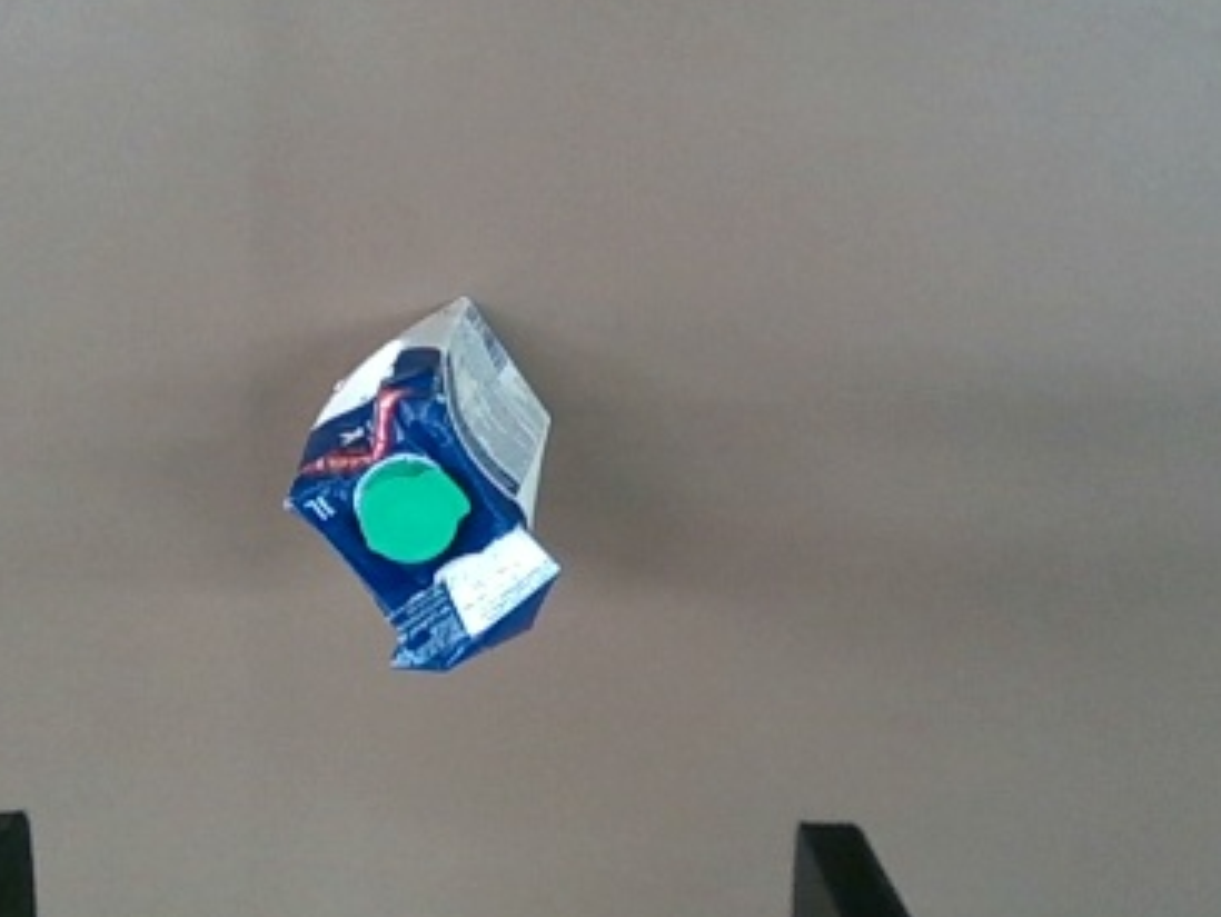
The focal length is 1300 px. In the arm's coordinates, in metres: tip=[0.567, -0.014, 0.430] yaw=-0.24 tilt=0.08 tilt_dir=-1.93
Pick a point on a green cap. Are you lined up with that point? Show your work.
Green cap: at (412, 505)
Spot straight below the gripper: (485, 348)
Gap right in the image ≈ -0.019 m
Gap up in the image ≈ -0.022 m
Image right, in the arm's axes = (cos(yaw), sin(yaw)) = (cos(-0.24), sin(-0.24)) = (0.971, -0.238)
Image up, in the arm's axes = (-sin(yaw), cos(yaw)) = (0.238, 0.971)
Move = gap right × image right + gap up × image up = -0.019 × (0.971, -0.238) + (-0.022) × (0.238, 0.971) = (-0.024, -0.017) m
Target = tip + move = (0.567, -0.014) + (-0.024, -0.017) = (0.543, -0.031) m
Length of the move = √((-0.024)² + (-0.017)²) = 0.029 m
Lined up (within 0.02 m)? 0.029 ≥ 0.02, so no
